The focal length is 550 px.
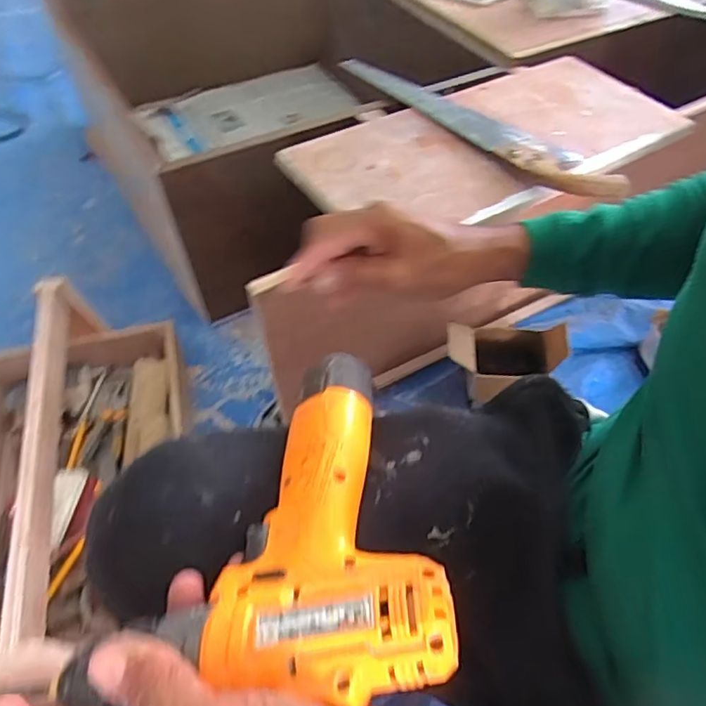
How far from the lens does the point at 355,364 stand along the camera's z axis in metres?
0.379

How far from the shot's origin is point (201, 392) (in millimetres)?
958

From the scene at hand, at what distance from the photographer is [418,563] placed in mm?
281

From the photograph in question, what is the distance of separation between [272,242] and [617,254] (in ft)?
2.120

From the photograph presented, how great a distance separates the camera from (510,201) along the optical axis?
0.696 meters

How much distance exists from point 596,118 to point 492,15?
1.309 feet

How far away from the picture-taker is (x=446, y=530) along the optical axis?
0.362m

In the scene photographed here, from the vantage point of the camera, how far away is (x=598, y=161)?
75.1cm

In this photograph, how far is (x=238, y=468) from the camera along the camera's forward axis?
35.3 centimetres

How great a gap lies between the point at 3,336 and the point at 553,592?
1014mm

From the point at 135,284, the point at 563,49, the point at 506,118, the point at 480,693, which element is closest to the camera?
the point at 480,693

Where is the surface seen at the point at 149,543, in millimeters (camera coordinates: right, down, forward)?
(-109, 103, 324)

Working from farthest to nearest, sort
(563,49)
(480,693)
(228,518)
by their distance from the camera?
(563,49)
(480,693)
(228,518)

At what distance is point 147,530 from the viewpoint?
12.81 inches

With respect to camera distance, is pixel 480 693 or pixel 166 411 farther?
pixel 166 411

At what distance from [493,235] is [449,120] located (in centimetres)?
47.4

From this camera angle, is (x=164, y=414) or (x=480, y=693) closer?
(x=480, y=693)

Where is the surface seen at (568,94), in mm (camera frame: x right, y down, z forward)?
(362, -434, 863)

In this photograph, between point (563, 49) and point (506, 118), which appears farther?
point (563, 49)

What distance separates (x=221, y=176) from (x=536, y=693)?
738 millimetres

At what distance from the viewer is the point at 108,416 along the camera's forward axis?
35.36 inches

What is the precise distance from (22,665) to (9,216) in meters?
0.993

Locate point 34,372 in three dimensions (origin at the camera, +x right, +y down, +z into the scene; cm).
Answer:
(-39.2, 2.2, 74.6)
